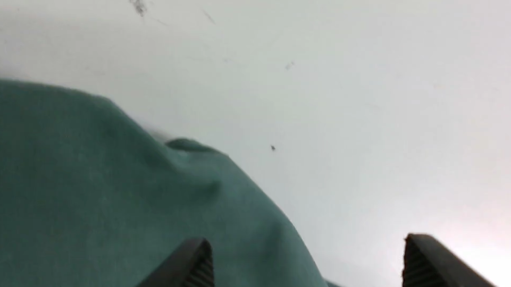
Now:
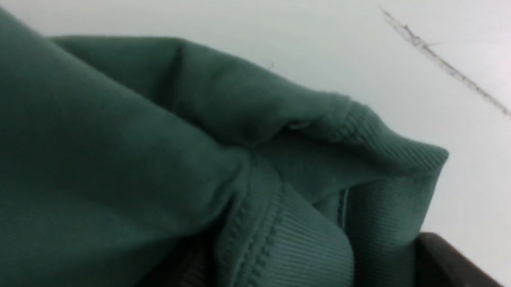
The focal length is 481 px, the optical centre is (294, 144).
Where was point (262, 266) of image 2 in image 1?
out of view
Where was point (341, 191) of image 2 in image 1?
out of view
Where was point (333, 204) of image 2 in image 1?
out of view
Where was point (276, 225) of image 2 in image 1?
out of view
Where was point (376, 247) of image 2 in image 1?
out of view
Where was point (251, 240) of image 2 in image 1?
out of view
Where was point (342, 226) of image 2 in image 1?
out of view
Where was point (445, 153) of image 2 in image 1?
out of view
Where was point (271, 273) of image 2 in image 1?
out of view
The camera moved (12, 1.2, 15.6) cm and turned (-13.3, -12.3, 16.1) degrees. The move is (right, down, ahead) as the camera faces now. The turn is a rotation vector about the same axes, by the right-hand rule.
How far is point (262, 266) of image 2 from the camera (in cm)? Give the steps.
Same point in image 1: out of view, so can't triangulate
Depth ~ 9.9 cm
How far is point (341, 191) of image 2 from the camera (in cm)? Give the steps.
Same point in image 1: out of view, so can't triangulate
Depth ~ 11.8 cm
